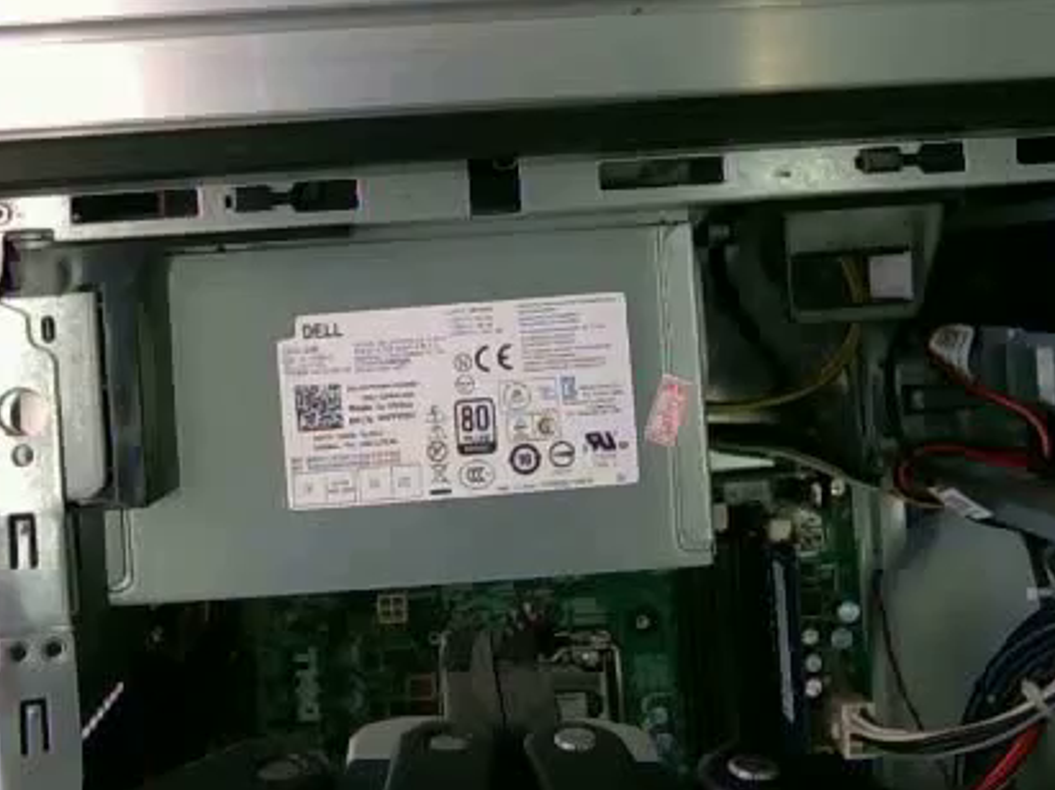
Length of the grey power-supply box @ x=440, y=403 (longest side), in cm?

11.6 cm

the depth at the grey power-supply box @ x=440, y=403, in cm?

22.3 cm

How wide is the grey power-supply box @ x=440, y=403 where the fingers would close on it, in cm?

7.5 cm

